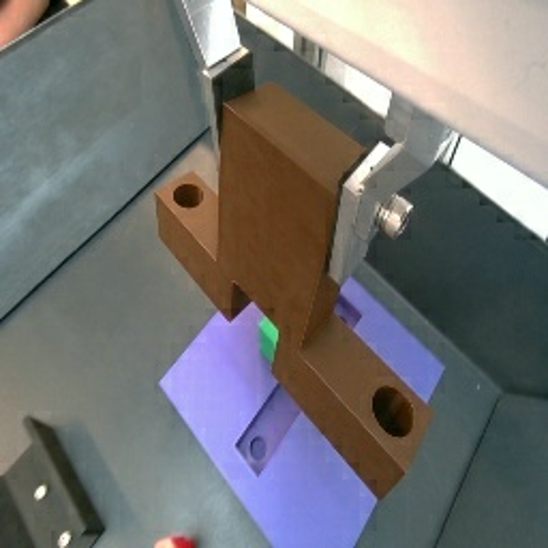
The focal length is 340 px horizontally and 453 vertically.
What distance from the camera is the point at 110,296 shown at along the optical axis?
46.9 centimetres

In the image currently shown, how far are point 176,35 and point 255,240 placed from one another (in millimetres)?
512

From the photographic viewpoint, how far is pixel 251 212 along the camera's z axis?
0.149m

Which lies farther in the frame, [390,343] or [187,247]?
[390,343]

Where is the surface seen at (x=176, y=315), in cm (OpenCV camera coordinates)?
(-12.6, 4.4, 45.9)

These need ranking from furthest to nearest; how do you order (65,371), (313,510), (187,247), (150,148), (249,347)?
(150,148), (65,371), (249,347), (313,510), (187,247)

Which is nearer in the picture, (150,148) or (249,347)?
(249,347)

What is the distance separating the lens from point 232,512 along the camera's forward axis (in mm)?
372

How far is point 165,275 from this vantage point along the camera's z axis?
482mm

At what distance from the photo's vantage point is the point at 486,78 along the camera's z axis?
0.198 feet

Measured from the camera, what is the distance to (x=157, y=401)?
417 mm

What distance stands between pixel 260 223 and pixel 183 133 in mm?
472

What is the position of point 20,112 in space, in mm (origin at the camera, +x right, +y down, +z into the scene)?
(-337, -165, 451)

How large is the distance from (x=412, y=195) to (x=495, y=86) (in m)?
0.379

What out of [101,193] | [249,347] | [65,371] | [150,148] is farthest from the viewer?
[150,148]

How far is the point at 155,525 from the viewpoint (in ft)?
1.203

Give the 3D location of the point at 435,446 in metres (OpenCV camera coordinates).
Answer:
(0.201, 0.155, 0.397)

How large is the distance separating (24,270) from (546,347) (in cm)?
65.8

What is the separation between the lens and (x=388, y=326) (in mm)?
397

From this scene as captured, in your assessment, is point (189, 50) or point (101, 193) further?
point (189, 50)

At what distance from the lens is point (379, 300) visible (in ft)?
1.537

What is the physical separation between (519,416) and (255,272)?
1.287ft

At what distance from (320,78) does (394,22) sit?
396 mm
